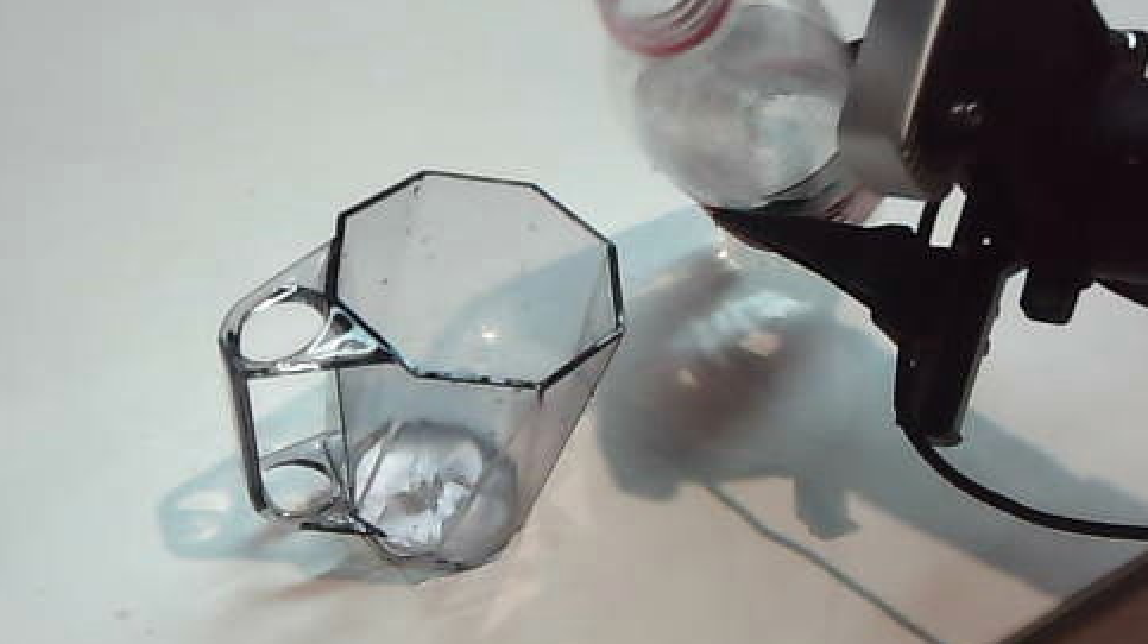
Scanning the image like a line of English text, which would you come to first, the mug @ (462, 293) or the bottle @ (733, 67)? the mug
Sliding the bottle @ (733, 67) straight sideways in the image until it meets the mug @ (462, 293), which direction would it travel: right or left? left
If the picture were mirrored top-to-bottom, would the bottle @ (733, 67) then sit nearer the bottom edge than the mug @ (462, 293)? yes
